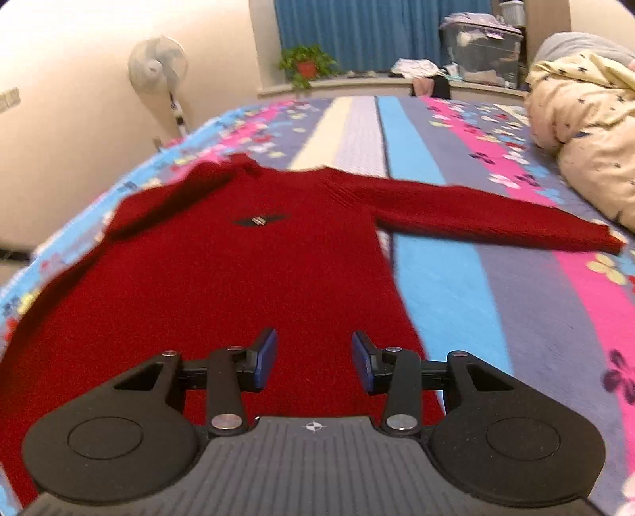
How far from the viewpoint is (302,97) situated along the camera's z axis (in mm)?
1756

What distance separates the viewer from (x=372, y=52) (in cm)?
193.4

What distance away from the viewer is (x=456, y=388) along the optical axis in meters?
0.07

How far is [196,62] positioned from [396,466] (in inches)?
91.34

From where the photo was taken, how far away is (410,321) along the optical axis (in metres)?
0.23

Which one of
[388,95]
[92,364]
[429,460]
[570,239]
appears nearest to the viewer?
[429,460]

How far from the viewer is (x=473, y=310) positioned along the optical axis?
0.25 m

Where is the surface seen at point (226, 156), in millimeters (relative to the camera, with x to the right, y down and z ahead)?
(-234, -287, 726)

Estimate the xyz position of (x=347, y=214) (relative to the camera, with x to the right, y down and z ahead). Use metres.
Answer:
(0.041, -0.062, 0.363)

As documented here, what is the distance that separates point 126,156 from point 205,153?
124.2 cm

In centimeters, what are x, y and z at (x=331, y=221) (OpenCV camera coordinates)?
(2.1, -5.3, 35.9)

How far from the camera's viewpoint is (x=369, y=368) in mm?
93

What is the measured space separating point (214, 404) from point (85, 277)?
42.1cm

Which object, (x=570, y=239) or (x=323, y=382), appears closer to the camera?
(x=323, y=382)

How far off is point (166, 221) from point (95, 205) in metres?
0.39

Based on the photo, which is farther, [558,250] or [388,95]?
[388,95]

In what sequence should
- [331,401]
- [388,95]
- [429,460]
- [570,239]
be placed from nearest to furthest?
1. [429,460]
2. [331,401]
3. [570,239]
4. [388,95]

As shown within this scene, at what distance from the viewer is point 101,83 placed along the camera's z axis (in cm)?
121.0

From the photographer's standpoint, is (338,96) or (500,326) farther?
(338,96)

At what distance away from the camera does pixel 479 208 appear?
1.180 feet

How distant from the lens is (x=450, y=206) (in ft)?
1.20

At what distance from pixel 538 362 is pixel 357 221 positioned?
248 mm

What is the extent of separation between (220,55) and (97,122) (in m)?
0.94
